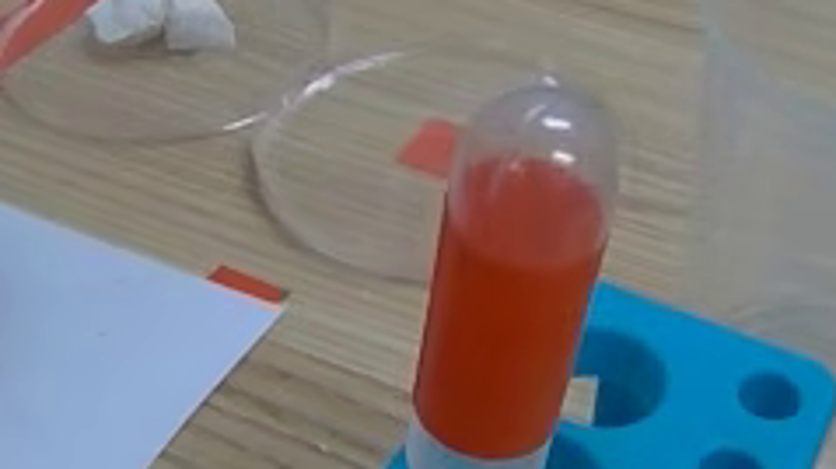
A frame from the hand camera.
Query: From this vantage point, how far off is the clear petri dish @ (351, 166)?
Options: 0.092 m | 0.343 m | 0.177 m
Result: 0.343 m
